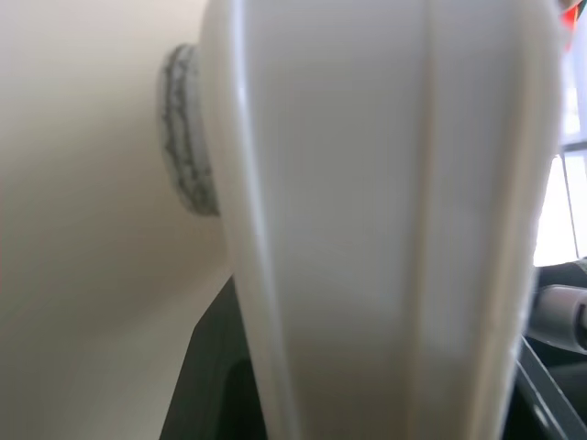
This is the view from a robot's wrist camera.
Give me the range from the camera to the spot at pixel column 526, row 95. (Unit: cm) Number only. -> 5.3
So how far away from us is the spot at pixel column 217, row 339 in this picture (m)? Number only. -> 0.064
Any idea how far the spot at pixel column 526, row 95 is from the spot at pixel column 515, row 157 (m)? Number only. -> 0.009
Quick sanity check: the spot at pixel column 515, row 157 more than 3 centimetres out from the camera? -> yep
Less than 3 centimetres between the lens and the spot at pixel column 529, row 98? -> nope
